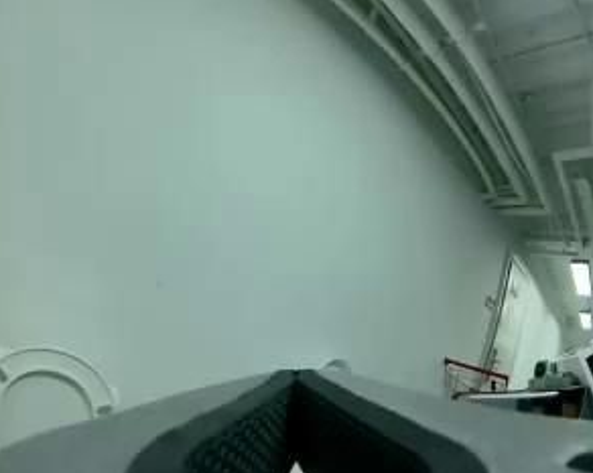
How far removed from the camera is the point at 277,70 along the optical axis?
1.235m

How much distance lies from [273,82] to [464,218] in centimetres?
177.1

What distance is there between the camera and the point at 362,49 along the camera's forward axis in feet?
5.037

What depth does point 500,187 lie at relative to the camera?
2298 mm

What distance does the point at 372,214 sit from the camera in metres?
1.579

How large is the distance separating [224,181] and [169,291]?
447mm

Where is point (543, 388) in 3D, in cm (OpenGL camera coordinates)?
(25.4, -16.0, -25.1)

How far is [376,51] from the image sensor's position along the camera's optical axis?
1607 mm

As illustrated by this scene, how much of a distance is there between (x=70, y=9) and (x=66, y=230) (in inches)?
30.68

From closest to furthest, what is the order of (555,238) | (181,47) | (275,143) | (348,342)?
(181,47) → (275,143) → (348,342) → (555,238)

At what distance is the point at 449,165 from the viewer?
2068 millimetres

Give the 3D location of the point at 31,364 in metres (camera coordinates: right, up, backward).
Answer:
(-0.659, -0.330, -0.595)

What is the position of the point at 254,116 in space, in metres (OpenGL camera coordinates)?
(-0.169, 0.488, -1.184)

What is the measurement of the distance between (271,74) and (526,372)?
4804mm

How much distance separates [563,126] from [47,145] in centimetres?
293.3

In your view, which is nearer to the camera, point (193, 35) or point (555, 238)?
point (193, 35)

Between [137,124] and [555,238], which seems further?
[555,238]

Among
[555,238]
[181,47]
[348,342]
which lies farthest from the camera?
[555,238]

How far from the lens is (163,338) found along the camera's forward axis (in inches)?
39.46

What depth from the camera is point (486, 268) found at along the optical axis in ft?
8.051

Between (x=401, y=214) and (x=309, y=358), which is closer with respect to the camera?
(x=309, y=358)

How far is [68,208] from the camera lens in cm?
82.7

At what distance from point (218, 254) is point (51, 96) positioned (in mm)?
795
